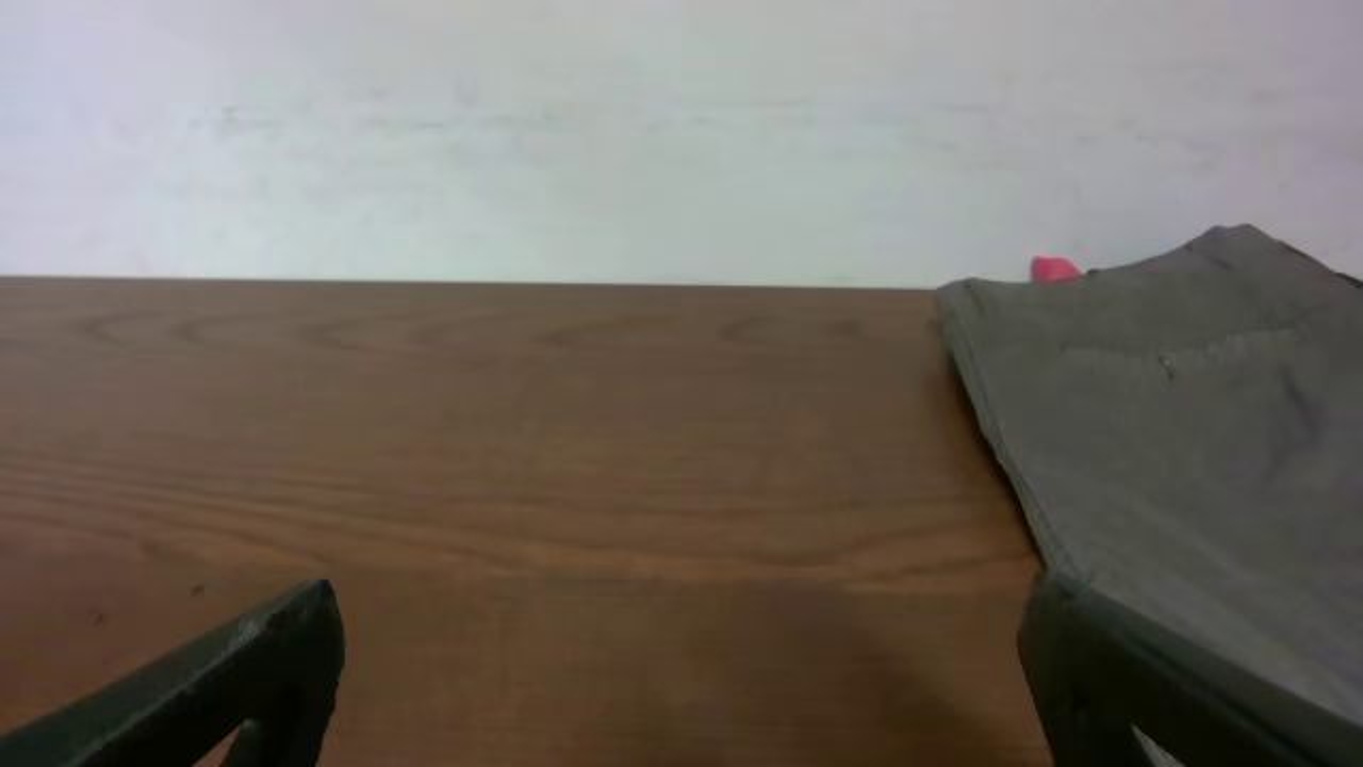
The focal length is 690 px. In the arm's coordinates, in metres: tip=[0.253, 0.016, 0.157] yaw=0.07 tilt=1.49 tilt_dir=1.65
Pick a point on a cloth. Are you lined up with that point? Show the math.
Cloth: at (1183, 437)
Where the gripper would land if lowered straight down: below the picture
Error right in the picture ≈ 0.277 m
Error up in the picture ≈ 0.257 m
Picture right, in the arm's axes = (cos(yaw), sin(yaw)) = (cos(0.07), sin(0.07)) = (0.998, 0.070)
Picture up, in the arm's axes = (-sin(yaw), cos(yaw)) = (-0.070, 0.998)
Move = error right × picture right + error up × picture up = 0.277 × (0.998, 0.070) + 0.257 × (-0.070, 0.998) = (0.258, 0.276) m
Target = tip + move = (0.253, 0.016) + (0.258, 0.276) = (0.511, 0.292) m
Length of the move = √(0.258² + 0.276²) = 0.378 m
Lined up (within 0.02 m)? 0.378 ≥ 0.02, so no
